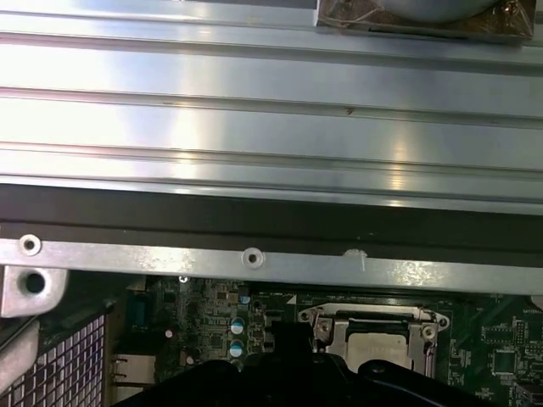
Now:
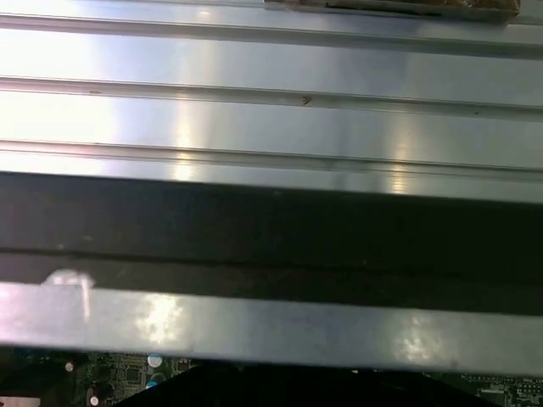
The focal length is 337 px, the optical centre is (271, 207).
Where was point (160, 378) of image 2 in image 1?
[239, 343]
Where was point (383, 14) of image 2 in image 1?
[418, 38]
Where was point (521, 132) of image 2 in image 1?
[532, 139]
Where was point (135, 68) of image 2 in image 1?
[206, 83]
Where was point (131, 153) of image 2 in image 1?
[203, 156]
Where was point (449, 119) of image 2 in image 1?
[472, 129]
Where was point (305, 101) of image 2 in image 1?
[348, 112]
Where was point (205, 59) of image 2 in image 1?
[267, 76]
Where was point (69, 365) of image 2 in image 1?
[168, 332]
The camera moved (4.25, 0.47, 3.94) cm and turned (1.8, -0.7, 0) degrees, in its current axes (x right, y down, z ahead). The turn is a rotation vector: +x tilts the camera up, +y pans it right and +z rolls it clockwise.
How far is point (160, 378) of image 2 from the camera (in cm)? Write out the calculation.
Match in image 1: (239, 343)
Lens distortion: small
Corrected for the turn = (239, 343) rotated by (-1.8, 0.7, 0) degrees = (243, 355)
Shift in x = 243 − 160 = 83 px
Pixels from centre = 243 − 271 = -28 px
Depth = (focal length × move right − pixels from centre × move ahead) / shift = (337 × 4.25 − (-28) × 3.94) / 83 = (1432.25 − (-110.32)) / 83 = 1542.57 / 83 = 18.6 cm
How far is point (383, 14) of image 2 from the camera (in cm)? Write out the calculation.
Match in image 1: (418, 38)
Lens distortion: small
Corrected for the turn = (418, 38) rotated by (-1.8, 0.7, 0) degrees = (421, 50)
Shift in x = 421 − 383 = 38 px
Pixels from centre = 421 − 271 = 150 px
Depth = (focal length × move right − pixels from centre × move ahead) / shift = (337 × 4.25 − 150 × 3.94) / 38 = (1432.25 − 591) / 38 = 841.25 / 38 = 22.1 cm
